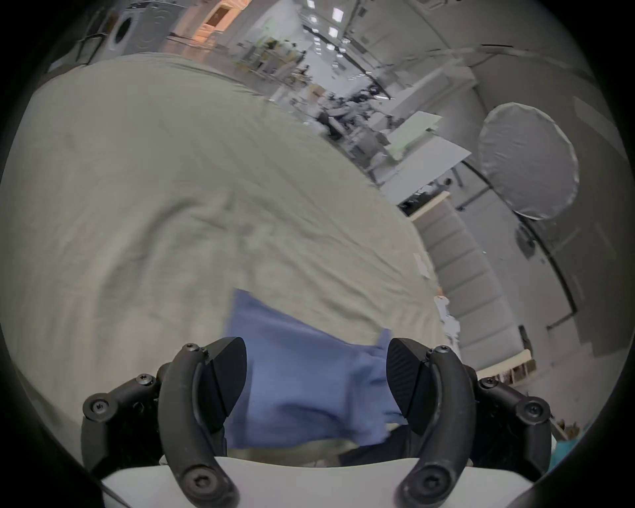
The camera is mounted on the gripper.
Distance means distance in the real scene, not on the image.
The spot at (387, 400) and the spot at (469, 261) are 38.7 in apart.
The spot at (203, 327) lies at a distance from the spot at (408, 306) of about 20.8 in.
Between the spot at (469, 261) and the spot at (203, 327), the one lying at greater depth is the spot at (469, 261).
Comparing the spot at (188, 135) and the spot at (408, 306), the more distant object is the spot at (408, 306).
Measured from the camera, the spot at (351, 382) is 8.9 in away.
